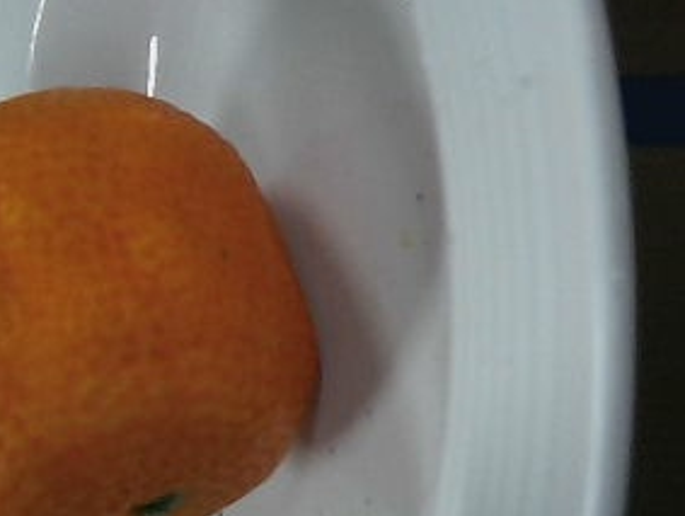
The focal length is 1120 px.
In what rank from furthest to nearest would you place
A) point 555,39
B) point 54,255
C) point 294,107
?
1. point 294,107
2. point 54,255
3. point 555,39

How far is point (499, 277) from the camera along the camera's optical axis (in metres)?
0.108

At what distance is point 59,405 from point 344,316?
0.056 meters

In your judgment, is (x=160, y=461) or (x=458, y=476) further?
(x=160, y=461)

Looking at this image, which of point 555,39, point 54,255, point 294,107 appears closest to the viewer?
point 555,39

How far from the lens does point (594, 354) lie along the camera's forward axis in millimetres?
99

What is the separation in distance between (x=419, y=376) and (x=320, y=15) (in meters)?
0.062

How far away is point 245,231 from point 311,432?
0.046 metres

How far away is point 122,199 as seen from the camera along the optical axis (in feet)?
0.529

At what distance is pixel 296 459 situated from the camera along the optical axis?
0.202 metres

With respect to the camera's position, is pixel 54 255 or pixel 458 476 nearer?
pixel 458 476

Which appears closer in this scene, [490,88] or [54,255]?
[490,88]

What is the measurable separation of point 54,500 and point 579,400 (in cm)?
8.8

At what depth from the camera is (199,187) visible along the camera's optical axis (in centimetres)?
16.9

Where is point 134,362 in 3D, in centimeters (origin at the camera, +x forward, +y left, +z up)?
(15.5, 2.9, -1.4)

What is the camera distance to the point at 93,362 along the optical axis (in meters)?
0.153

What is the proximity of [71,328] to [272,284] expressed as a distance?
0.107 feet

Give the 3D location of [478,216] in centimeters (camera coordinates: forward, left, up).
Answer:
(11.0, -1.3, 0.4)

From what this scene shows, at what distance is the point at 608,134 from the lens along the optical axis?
0.320 feet

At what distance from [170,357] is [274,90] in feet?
0.208

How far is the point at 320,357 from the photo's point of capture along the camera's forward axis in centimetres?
19.6

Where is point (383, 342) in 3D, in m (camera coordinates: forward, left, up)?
(0.186, -0.007, -0.014)

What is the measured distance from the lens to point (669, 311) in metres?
0.155
